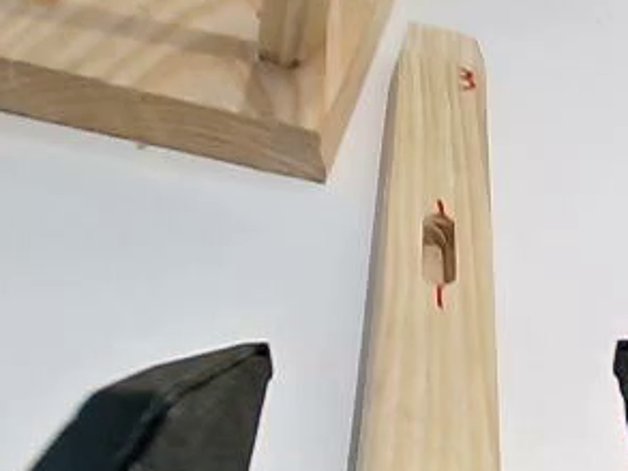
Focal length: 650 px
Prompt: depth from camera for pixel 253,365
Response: 9.8 cm

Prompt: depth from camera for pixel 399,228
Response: 19.9 cm

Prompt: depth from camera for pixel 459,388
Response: 16.5 cm

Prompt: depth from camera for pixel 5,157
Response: 24.4 cm

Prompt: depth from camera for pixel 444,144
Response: 22.6 cm

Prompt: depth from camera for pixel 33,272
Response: 21.2 cm

